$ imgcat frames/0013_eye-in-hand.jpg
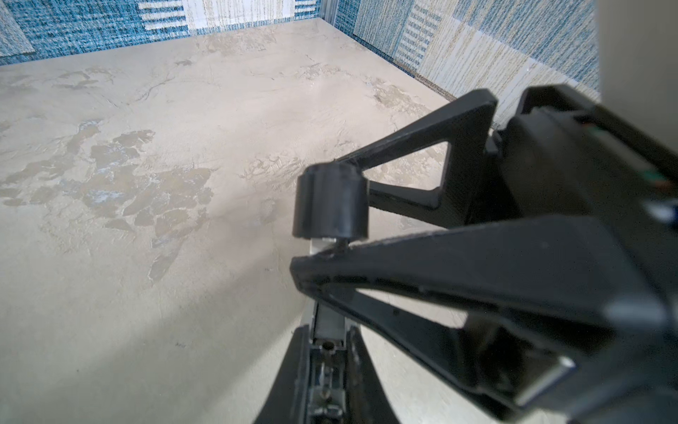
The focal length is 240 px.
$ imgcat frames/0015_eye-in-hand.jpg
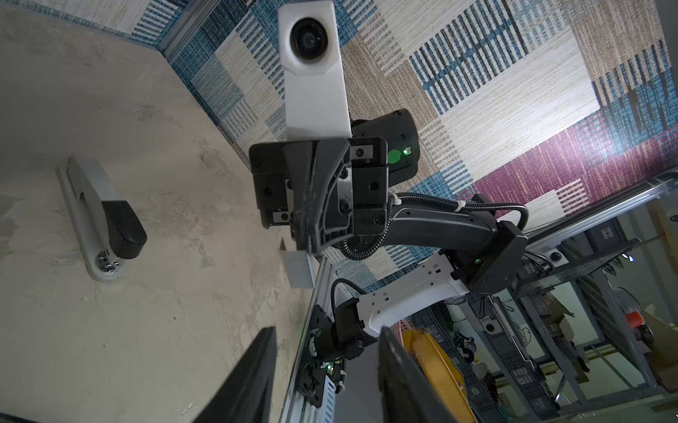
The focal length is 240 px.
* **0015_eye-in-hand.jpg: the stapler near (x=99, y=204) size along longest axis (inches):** 6
